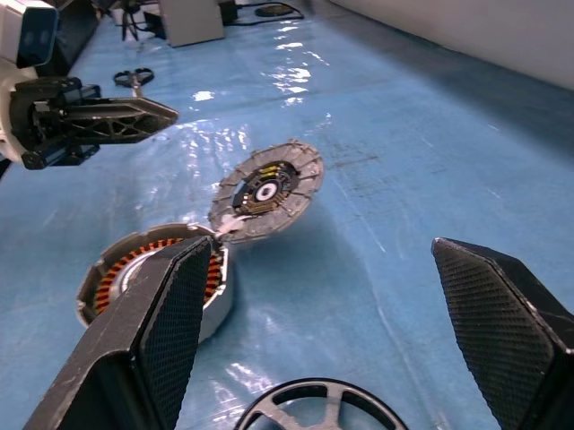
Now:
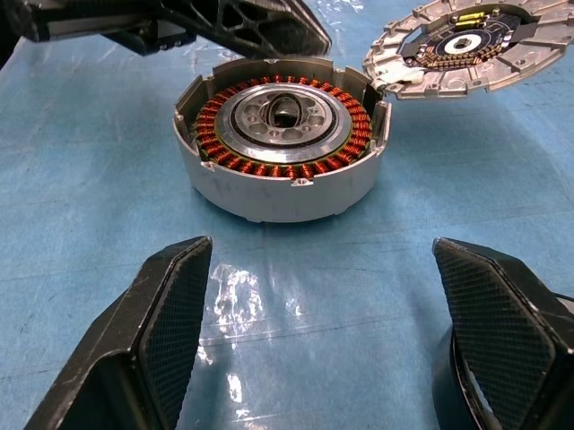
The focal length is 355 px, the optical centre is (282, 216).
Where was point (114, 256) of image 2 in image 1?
[37, 402]
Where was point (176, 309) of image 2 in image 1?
on the gripper
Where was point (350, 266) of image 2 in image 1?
[205, 378]
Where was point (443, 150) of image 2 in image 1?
[288, 267]
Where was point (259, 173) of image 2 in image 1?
hidden
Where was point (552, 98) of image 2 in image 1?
[376, 205]
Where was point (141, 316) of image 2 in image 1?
on the gripper
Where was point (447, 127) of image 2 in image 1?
[295, 246]
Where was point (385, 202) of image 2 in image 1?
[238, 320]
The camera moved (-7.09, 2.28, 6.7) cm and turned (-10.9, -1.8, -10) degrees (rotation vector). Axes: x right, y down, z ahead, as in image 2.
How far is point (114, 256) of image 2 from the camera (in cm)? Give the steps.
Match in image 1: (37, 402)
Lens distortion: small
Corrected for the turn = (37, 402) rotated by (10.9, 1.8, 10) degrees = (48, 281)
Disparity in x = 48 − 114 = -66 px
Pixels from centre = 48 − 282 = -234 px
Depth = (focal length × move right − pixels from centre × move ahead) / disparity = (355 × (-7.09) − (-234) × 6.7) / (-66) = (-2516.95 − (-1567.8)) / (-66) = -949.15 / (-66) = 14.4 cm
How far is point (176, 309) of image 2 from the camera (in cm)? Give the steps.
Match in image 1: it moves with the camera, so can't triangulate
Depth by eye ≈ 7.2 cm
